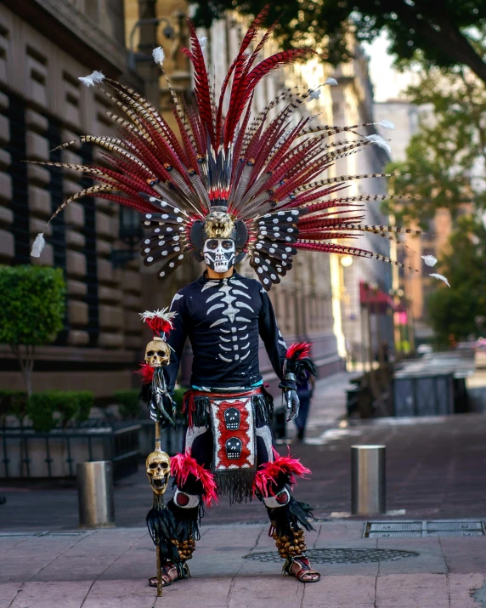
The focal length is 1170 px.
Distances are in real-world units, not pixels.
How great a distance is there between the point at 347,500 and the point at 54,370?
737 cm

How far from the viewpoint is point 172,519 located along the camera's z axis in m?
6.55

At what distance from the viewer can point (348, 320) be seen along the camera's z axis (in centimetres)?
6488

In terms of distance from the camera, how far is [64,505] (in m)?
11.8

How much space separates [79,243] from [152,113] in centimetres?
1195

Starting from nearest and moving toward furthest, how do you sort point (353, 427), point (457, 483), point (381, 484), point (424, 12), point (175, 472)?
point (175, 472) < point (381, 484) < point (457, 483) < point (424, 12) < point (353, 427)

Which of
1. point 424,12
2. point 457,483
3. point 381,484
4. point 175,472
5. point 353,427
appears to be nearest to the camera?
point 175,472

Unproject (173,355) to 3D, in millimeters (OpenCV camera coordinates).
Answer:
(-411, 308, 6965)

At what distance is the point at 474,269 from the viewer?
52188 millimetres

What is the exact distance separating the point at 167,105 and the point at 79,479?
15807mm

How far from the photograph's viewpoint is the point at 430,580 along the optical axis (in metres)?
6.31

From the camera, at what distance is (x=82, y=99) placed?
19.8 m

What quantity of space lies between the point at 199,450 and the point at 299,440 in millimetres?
12965

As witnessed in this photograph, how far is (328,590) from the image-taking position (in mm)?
6289

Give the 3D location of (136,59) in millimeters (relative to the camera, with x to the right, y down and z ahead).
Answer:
(-2081, -4758, 22875)

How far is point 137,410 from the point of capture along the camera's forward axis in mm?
16312

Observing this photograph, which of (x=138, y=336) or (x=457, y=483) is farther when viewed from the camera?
(x=138, y=336)

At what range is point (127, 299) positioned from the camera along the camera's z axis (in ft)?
73.7

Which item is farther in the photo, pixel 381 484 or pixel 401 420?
pixel 401 420

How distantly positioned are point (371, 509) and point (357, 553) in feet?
8.44

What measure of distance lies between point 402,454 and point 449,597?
411 inches

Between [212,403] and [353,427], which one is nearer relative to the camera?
[212,403]

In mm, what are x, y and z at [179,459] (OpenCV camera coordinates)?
(-364, 893, 6734)
